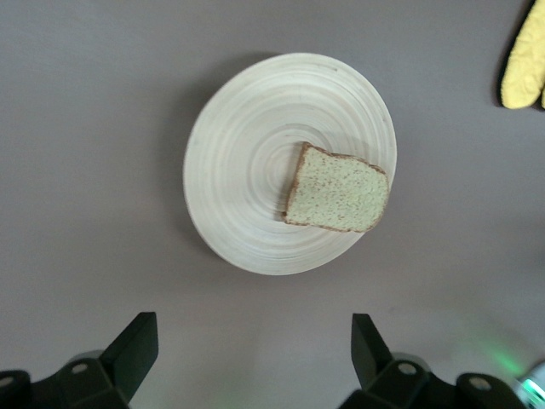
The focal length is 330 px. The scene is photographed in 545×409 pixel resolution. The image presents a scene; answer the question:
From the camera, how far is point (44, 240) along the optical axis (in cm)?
40.6

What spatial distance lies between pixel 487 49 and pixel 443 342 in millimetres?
634

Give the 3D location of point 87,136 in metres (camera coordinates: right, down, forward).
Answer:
(-0.218, -0.083, 0.379)

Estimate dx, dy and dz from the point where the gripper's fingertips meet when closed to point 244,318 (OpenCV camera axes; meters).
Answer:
(-0.041, 0.123, 0.392)

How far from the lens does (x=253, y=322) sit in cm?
56.5

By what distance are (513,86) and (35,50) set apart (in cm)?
66.8

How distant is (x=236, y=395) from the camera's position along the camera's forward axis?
617mm

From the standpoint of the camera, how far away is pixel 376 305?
65.1cm

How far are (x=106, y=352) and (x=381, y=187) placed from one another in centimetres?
42.9

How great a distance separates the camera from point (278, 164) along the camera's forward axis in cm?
46.2

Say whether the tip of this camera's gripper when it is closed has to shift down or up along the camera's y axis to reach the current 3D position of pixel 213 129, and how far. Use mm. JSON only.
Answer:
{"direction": "up", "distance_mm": 156}

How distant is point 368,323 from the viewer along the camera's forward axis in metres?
0.139

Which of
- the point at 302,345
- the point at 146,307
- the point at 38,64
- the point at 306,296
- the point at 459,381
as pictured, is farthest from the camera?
the point at 302,345

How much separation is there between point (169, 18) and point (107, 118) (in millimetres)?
133

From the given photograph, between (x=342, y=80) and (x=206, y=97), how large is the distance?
0.174m

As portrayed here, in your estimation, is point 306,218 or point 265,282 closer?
point 306,218

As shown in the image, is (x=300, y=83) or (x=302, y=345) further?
(x=302, y=345)

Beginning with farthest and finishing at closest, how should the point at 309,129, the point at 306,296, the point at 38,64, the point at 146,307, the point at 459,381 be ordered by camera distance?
the point at 306,296, the point at 146,307, the point at 309,129, the point at 38,64, the point at 459,381

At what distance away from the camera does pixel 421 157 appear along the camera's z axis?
55.1 cm

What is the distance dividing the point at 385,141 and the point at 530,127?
34.9 cm

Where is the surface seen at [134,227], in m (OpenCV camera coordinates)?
(-0.188, 0.025, 0.437)

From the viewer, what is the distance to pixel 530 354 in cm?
95.4

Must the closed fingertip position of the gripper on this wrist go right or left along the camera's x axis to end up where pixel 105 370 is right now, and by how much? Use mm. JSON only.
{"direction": "left", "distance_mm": 46}

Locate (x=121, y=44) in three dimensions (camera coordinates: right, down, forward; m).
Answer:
(-0.168, -0.179, 0.357)

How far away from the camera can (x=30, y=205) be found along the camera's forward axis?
0.386 m

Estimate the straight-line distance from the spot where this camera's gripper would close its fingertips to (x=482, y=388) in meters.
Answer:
0.100

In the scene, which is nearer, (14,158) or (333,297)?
(14,158)
